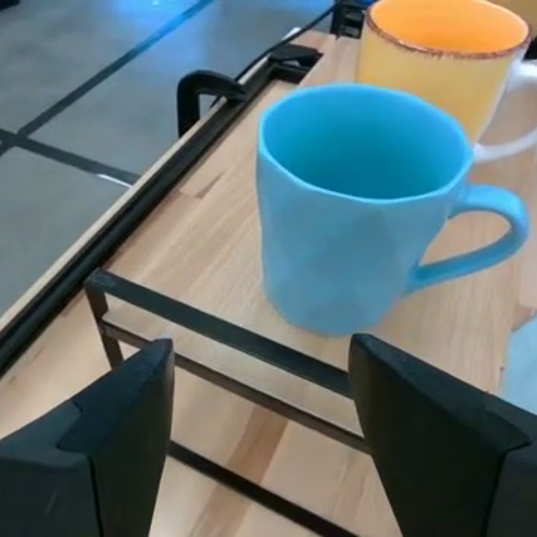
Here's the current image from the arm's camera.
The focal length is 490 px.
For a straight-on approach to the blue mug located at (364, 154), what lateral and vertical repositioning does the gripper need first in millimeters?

62 mm right, then 30 mm up

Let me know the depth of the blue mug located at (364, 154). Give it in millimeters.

235 mm

